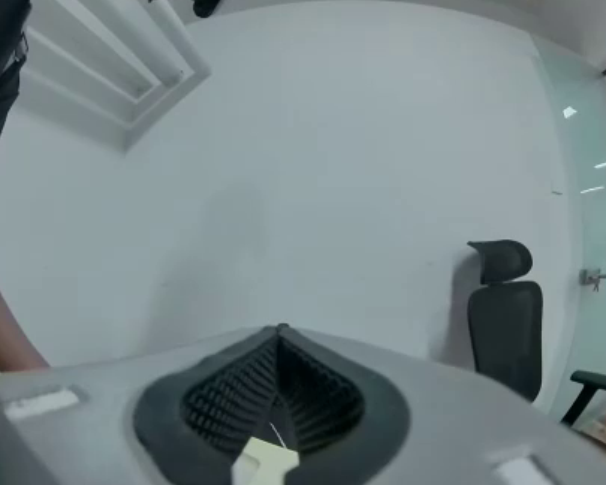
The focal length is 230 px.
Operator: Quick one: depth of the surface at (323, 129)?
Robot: 97.0 centimeters or so.
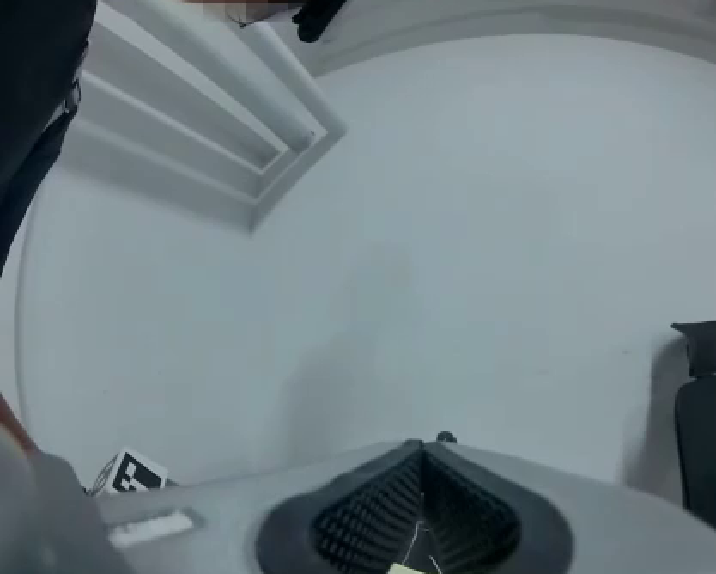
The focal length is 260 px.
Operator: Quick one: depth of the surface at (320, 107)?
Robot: 107.2 centimeters or so.
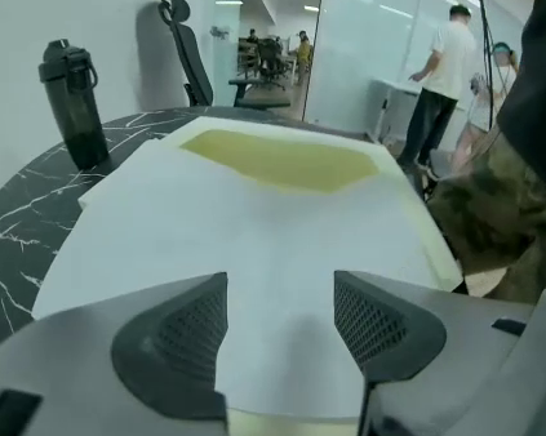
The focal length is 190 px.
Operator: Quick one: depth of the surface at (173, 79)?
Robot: 94.5 centimeters or so.
